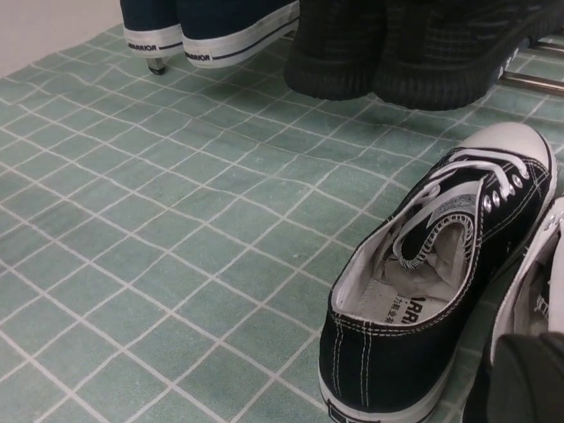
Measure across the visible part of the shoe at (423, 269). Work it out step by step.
Real size ≈ 6.3 cm
Edges: (366, 237), (477, 300)
Apparent size = √((477 − 366)² + (300 − 237)²) = 128 px
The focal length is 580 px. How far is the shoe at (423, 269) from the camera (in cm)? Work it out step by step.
Distance from the camera = focal length × real size ÷ apparent size = 580 × 6.3 ÷ 128 = 28.5 cm
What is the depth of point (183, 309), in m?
0.356
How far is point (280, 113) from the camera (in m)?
0.519
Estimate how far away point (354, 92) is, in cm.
42.2
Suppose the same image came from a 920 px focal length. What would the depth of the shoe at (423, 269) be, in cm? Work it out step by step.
Distance from the camera = focal length × real size ÷ apparent size = 920 × 6.3 ÷ 128 = 45.3 cm
